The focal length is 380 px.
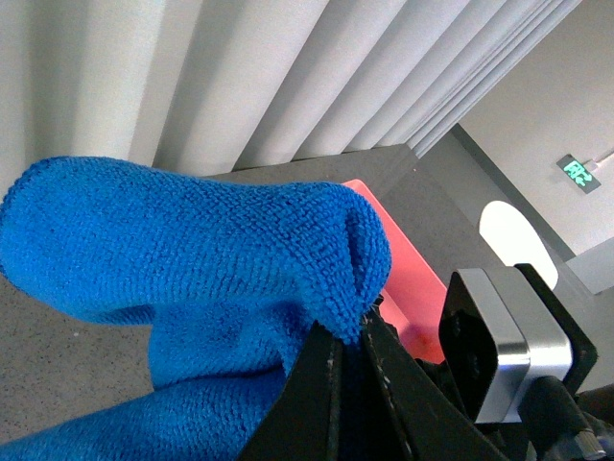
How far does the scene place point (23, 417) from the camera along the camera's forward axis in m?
0.359

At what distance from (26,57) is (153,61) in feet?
0.364

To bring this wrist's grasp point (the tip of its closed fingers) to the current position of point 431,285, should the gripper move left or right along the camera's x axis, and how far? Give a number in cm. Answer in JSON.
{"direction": "right", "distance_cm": 20.3}

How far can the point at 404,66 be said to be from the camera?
71.2 centimetres

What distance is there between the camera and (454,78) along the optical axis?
2.947 feet

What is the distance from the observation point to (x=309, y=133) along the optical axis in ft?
2.532

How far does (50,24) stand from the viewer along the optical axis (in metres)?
0.347

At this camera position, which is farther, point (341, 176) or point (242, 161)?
point (341, 176)

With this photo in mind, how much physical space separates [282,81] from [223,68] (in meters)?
0.093

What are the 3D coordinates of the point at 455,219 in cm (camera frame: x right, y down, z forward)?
(40.3, -4.6, 103.7)

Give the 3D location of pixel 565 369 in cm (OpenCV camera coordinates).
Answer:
(8.7, 4.5, 12.7)

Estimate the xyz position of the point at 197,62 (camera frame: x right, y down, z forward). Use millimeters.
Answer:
(-139, -220, 484)

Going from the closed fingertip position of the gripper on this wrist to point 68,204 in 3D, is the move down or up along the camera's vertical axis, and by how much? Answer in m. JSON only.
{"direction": "up", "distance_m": 0.030}

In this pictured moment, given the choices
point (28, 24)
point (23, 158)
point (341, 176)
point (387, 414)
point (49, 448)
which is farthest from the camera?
point (341, 176)

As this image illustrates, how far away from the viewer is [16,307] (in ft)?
1.336

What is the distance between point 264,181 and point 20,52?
42.4 cm

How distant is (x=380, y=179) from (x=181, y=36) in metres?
0.643

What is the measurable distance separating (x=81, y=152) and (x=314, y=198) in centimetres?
48.4

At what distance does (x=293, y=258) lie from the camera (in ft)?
0.276

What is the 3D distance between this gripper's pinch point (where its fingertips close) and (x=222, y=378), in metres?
0.044

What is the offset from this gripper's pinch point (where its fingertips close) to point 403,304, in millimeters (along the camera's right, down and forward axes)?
(167, 104, 595)

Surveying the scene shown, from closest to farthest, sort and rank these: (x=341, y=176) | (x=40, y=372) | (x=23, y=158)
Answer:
(x=40, y=372) → (x=23, y=158) → (x=341, y=176)

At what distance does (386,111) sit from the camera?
86.6 centimetres

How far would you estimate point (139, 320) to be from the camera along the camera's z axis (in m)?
0.125

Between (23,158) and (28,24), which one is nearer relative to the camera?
(28,24)

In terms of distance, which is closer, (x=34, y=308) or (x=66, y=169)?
(x=66, y=169)

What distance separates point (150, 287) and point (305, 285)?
42 millimetres
